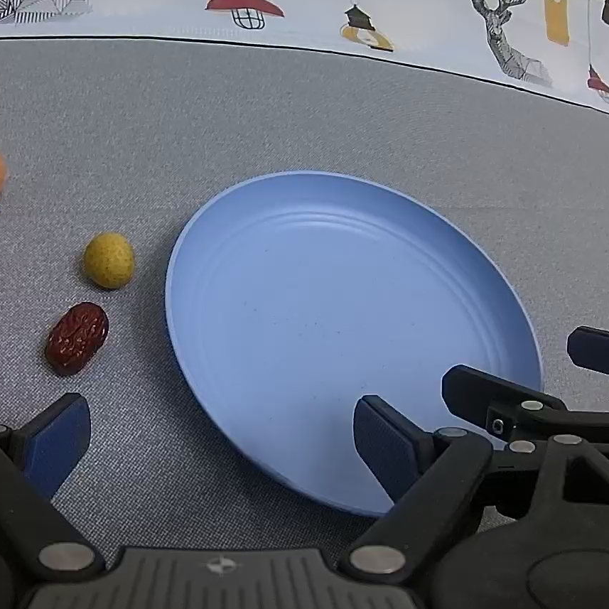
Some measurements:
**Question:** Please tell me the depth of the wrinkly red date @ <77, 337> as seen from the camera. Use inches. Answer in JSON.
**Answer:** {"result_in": 8.5}

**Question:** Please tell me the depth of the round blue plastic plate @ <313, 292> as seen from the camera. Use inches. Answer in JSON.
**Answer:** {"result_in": 10.9}

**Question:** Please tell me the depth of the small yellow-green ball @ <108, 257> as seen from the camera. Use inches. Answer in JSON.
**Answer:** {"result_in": 9.5}

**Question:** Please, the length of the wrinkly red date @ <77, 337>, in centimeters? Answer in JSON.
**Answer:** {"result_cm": 3.3}

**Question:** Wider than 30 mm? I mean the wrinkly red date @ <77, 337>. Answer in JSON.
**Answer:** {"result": false}

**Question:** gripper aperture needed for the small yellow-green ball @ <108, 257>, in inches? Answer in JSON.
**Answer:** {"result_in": 1.0}

